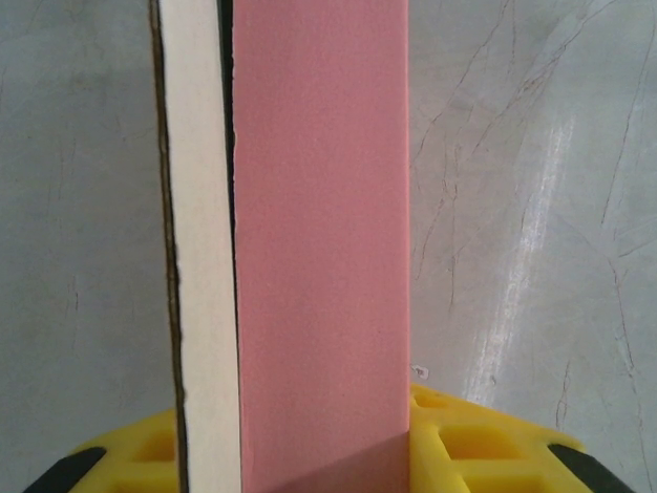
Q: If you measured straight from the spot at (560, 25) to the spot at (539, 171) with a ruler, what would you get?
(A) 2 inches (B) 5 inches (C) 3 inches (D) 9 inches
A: C
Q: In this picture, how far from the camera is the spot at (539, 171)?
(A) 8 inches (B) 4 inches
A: A
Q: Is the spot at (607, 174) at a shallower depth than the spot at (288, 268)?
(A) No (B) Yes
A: A
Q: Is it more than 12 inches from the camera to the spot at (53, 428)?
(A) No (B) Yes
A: A
